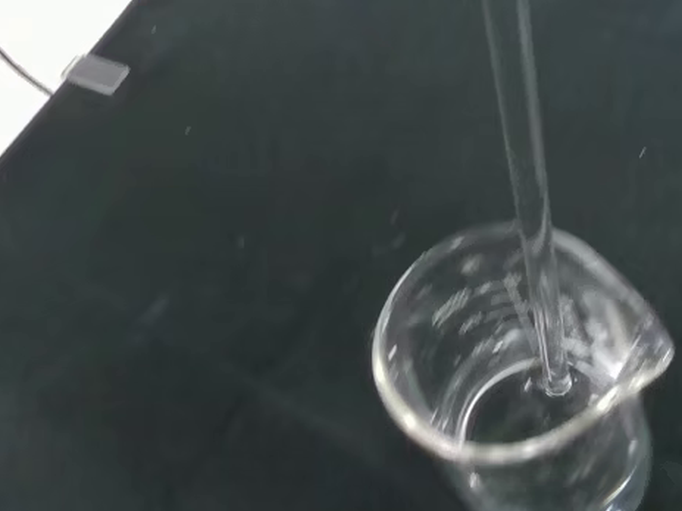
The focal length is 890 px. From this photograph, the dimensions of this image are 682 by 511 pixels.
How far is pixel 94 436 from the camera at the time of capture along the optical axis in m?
0.389

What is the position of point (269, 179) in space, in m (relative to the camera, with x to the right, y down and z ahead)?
(-0.035, -0.037, 0.432)

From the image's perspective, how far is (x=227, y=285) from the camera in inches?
16.04

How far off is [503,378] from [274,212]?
149 millimetres

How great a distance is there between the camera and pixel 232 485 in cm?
35.5

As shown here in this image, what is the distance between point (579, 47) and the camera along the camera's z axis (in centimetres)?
41.0

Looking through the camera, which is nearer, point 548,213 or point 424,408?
point 424,408

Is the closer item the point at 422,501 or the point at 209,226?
the point at 422,501

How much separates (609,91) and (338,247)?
13.5 cm

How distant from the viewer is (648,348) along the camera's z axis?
235mm

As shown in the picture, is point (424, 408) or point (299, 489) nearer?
point (424, 408)

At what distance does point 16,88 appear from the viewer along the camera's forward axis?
6.139ft

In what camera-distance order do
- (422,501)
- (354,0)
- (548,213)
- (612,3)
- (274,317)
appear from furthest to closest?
(354,0), (612,3), (274,317), (548,213), (422,501)

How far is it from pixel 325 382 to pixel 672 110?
182 millimetres

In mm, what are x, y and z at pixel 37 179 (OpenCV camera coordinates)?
(-166, -42, 489)

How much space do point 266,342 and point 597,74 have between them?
7.38 inches

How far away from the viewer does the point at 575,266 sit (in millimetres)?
250

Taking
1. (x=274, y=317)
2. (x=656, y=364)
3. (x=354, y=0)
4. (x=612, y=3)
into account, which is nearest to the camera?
(x=656, y=364)

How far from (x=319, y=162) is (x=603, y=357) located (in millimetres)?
189

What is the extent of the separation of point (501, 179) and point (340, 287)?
84mm

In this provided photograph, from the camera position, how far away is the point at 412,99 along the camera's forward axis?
428mm

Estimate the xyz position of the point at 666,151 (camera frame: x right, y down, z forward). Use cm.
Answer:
(13.1, -4.2, 36.8)

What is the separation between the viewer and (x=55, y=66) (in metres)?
1.840
